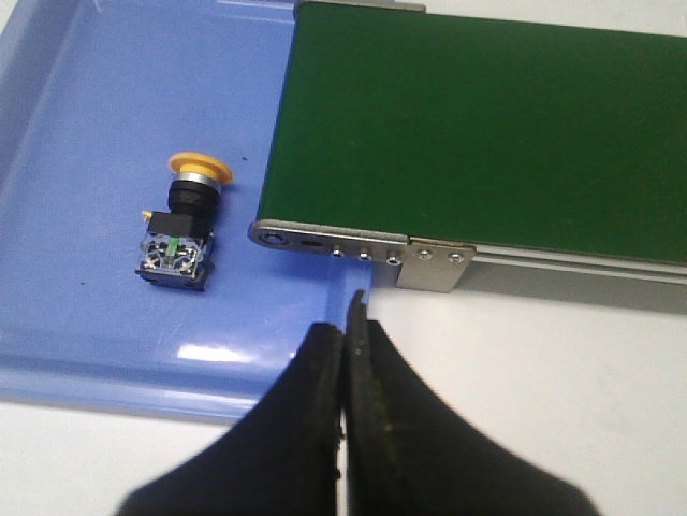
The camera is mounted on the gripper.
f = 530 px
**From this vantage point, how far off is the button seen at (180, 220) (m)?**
It's 0.297 meters away.

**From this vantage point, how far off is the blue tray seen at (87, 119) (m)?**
It's 0.355 meters away.

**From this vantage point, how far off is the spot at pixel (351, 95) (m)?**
It's 0.288 meters away.

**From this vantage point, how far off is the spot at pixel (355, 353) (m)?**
It's 0.097 meters away.

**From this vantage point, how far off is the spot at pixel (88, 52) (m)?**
It's 0.375 meters away.

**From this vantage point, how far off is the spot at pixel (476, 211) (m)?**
It's 0.263 meters away.

